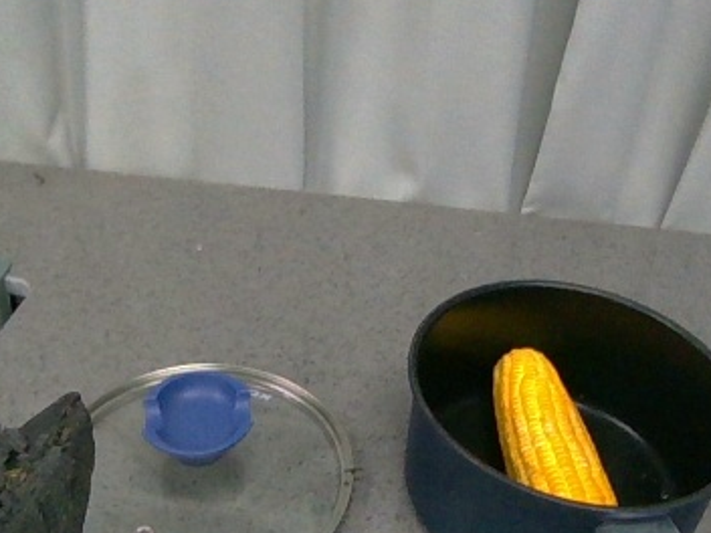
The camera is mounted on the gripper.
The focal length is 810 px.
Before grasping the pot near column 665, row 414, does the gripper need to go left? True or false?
False.
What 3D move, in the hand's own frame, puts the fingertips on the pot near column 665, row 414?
174 millimeters to the right / 236 millimeters down / 285 millimeters forward.
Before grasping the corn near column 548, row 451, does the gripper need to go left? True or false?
False.
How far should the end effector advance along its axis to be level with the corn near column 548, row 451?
~230 millimeters.
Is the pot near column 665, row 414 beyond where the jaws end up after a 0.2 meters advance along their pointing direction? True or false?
True.
